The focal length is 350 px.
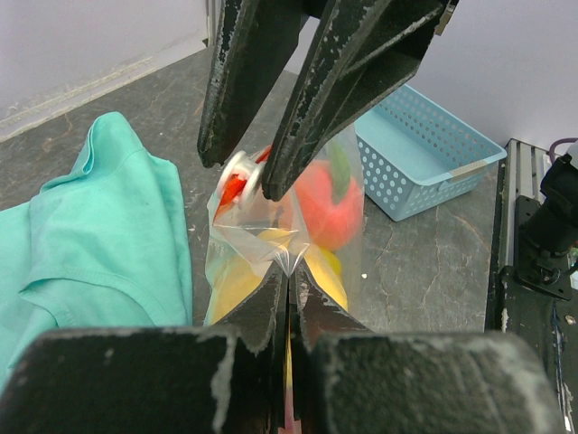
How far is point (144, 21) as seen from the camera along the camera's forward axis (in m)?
0.696

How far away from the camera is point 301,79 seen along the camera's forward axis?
0.292ft

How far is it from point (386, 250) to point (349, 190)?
22.6 centimetres

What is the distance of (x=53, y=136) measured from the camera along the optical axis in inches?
21.20

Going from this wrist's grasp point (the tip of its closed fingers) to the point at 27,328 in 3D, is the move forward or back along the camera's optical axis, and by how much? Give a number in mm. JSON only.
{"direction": "forward", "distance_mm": 151}

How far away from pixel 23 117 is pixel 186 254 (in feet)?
1.256

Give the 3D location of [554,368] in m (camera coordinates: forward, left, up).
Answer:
(0.384, -0.287, -0.168)

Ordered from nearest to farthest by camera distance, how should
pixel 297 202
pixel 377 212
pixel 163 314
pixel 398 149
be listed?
pixel 297 202, pixel 163 314, pixel 377 212, pixel 398 149

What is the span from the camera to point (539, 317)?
42.9cm

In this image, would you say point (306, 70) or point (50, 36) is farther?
point (50, 36)

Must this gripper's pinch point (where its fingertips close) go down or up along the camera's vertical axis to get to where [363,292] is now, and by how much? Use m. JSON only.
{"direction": "down", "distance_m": 0.072}

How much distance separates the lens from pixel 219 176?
0.529m

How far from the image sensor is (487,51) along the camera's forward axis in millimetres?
662

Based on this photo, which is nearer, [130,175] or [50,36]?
[130,175]

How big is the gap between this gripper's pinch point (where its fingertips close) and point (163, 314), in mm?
240

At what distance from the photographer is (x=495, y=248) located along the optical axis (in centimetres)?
50.6

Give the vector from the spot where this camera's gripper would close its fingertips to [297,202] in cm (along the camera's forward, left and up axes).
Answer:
(8.8, -0.4, 2.9)

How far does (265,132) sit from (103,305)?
395 millimetres

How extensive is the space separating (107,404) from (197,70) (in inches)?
32.51

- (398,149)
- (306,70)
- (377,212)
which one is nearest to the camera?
(306,70)

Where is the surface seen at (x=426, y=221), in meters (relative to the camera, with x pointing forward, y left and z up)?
(0.526, -0.197, -0.007)

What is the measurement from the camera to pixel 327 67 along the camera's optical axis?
0.088 m

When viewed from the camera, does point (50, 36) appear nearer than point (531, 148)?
Yes

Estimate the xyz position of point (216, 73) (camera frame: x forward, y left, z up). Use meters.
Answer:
(0.094, 0.021, 0.038)

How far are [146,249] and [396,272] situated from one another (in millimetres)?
302

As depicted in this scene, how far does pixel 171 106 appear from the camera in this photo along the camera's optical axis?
646 mm

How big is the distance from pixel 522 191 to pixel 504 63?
0.824 ft
